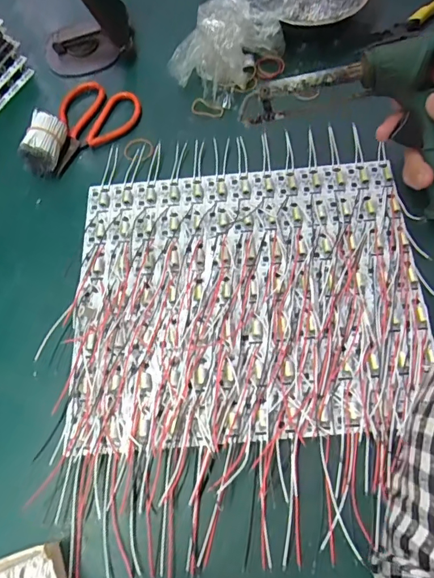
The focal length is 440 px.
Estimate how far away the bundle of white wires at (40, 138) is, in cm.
43.1
